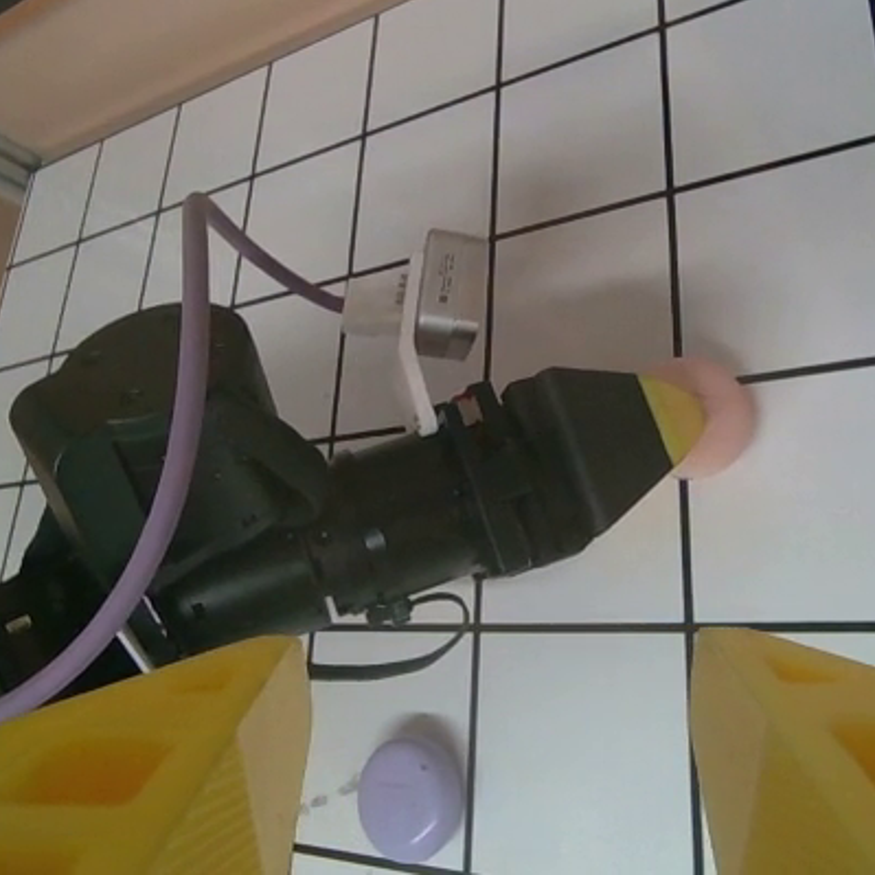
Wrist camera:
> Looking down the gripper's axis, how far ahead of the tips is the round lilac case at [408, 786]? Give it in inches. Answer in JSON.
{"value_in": 7.2}
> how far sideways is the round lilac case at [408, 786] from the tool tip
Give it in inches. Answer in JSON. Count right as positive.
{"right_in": -1.3}
